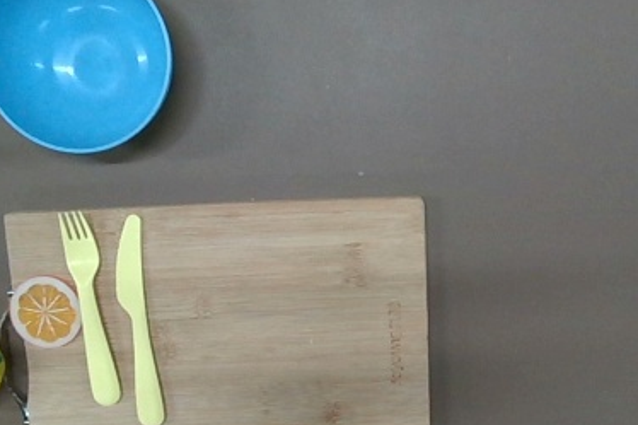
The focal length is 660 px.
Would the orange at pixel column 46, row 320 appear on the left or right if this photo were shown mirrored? right
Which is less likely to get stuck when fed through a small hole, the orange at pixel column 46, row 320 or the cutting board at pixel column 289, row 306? the orange
